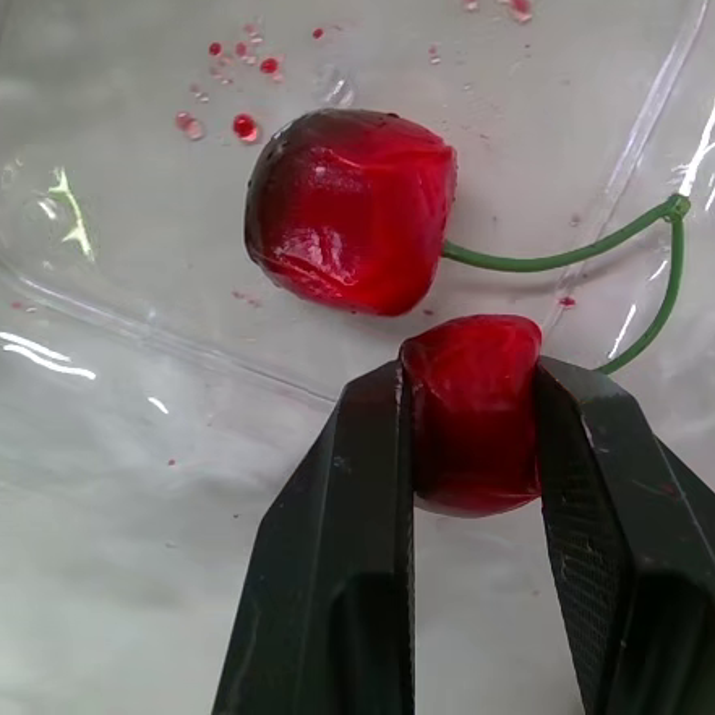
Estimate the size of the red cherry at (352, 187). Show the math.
Physical size ≈ 2.9 cm
Endpoints: (325, 304), (370, 112)
Size in the image = √((370 - 325)² + (304 - 112)²) = 197 px
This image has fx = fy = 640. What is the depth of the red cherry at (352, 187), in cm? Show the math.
Distance from the camera = focal length · physical size / size in the image = 640 · 2.9 / 197 = 9.4 cm
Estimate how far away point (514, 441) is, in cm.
9.0
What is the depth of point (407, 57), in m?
0.114
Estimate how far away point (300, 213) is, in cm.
9.0
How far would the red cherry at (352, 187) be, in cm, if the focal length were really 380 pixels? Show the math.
Distance from the camera = focal length · physical size / size in the image = 380 · 2.9 / 197 = 5.6 cm
